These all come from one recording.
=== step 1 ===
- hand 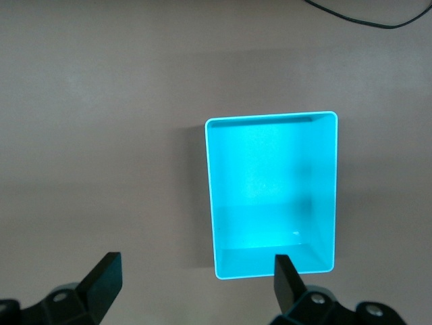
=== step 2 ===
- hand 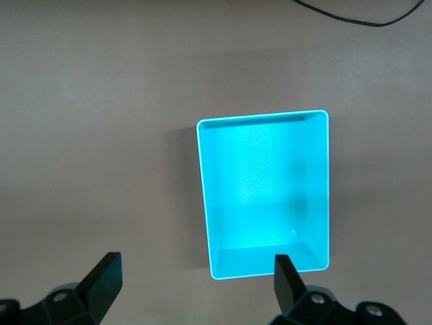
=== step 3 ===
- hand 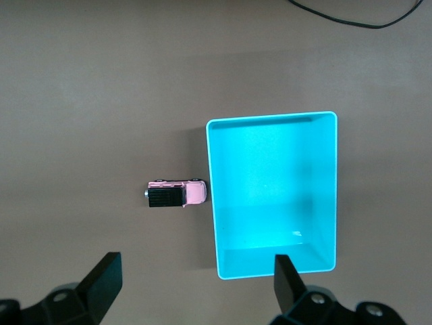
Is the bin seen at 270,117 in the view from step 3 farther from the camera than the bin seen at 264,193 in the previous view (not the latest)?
no
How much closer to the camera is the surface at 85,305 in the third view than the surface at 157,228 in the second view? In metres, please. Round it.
0.50 meters
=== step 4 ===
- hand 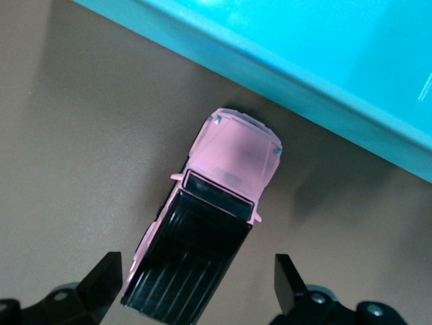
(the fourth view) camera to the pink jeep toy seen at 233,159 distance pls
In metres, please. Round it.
0.14 meters
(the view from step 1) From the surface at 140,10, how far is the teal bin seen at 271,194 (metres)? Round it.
0.48 meters
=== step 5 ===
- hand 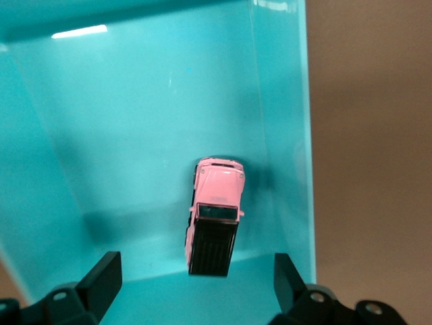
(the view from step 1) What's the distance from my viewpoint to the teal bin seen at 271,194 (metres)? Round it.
0.60 meters
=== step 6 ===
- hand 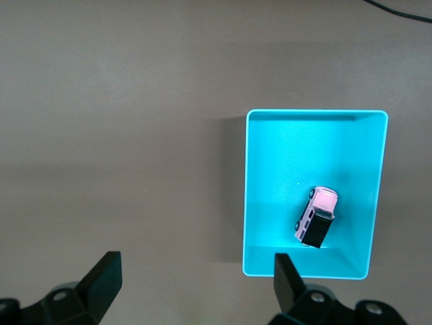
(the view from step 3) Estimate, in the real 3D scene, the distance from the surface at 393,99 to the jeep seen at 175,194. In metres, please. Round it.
0.52 meters
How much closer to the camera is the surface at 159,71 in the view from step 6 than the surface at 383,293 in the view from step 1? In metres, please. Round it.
0.10 meters
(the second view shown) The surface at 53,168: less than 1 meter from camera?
yes
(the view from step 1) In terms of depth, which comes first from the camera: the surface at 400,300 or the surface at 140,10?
the surface at 140,10
